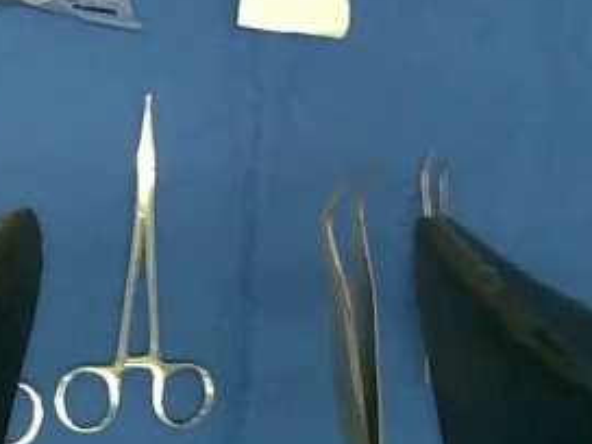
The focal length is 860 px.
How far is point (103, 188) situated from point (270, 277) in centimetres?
9.3

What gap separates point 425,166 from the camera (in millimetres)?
449

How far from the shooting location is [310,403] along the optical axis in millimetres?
436

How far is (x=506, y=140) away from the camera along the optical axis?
0.466 m

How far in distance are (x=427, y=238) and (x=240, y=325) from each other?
28.9 centimetres

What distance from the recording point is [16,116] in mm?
379

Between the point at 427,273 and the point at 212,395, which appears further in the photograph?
the point at 212,395

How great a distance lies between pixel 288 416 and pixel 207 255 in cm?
9.0

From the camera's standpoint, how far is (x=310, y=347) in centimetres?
43.4

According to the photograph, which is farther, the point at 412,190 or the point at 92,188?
the point at 412,190

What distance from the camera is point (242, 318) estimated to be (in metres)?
0.421

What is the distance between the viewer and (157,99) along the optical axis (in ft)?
1.313

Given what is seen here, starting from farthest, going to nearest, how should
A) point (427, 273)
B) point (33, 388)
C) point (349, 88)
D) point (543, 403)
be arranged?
point (349, 88)
point (33, 388)
point (427, 273)
point (543, 403)

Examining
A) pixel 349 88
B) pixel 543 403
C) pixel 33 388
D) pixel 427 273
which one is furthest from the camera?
pixel 349 88

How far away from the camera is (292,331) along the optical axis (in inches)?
16.95

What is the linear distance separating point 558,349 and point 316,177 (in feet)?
1.125

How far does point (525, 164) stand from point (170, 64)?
20.2 centimetres

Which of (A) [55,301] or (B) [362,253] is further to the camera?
(B) [362,253]

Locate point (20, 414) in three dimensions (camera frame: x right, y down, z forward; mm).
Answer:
(-124, 86, 389)

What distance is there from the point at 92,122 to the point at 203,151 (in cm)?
5.4

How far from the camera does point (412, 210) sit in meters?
0.449

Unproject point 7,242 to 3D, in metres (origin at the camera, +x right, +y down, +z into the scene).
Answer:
(-0.043, 0.003, 0.126)

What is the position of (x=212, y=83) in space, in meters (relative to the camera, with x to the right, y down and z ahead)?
(-0.041, -0.067, 0.409)
